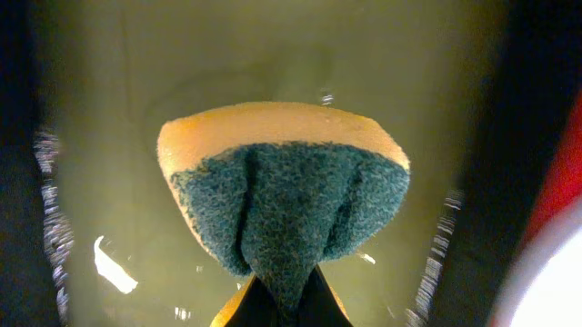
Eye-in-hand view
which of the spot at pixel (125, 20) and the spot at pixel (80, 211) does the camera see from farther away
spot at pixel (80, 211)
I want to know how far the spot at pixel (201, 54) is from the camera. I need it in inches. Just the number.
4.6
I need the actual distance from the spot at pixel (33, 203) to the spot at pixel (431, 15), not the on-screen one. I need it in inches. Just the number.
6.9
